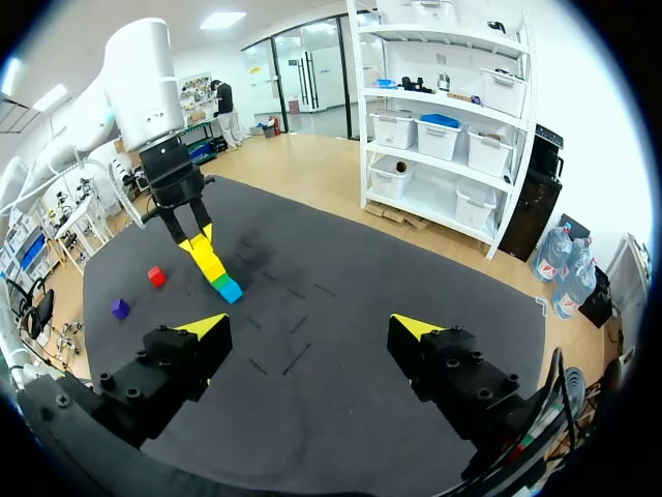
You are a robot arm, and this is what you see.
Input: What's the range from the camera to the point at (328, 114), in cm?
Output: 336.1
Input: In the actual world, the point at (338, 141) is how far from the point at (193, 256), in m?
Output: 3.531
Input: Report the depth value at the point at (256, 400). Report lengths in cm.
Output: 22.1
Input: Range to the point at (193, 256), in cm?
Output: 31.2
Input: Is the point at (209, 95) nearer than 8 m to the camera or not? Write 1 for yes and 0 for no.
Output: 1
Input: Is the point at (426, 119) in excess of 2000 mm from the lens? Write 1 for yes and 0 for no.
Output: 0
